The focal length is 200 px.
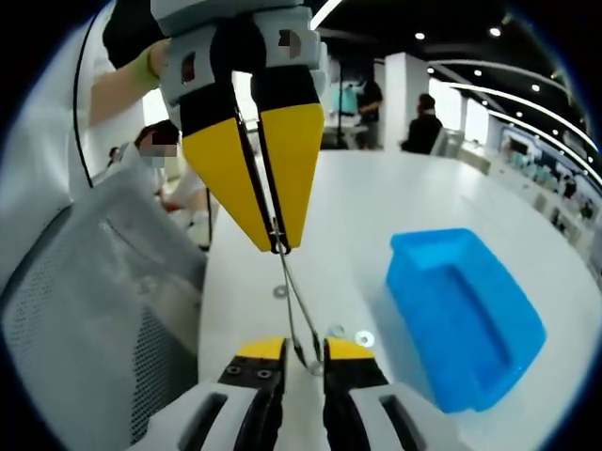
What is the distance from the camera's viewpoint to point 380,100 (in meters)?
1.77

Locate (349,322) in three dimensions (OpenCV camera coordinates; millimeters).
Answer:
(41, 73, 163)

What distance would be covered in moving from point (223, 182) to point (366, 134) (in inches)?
99.37

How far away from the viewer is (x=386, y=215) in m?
0.31

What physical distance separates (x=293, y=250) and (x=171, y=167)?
135.49 inches

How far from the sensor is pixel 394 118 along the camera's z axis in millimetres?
2935

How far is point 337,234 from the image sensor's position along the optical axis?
0.27 metres

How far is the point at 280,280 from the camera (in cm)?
20.5

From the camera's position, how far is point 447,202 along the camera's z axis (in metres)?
0.36

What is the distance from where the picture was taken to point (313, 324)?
0.16 m

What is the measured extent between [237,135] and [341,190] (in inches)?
13.87

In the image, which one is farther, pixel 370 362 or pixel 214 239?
pixel 214 239

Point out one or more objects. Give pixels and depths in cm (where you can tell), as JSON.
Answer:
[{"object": "blue container", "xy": [410, 300], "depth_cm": 14.6}, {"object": "tweezers", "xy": [290, 306]}]

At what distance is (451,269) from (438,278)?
29 millimetres

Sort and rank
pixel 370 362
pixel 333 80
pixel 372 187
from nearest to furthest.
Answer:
pixel 370 362 → pixel 372 187 → pixel 333 80

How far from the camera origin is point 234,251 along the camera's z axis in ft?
0.80

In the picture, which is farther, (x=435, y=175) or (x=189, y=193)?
(x=189, y=193)

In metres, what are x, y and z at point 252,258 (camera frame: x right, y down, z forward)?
(-0.061, 0.023, 0.233)
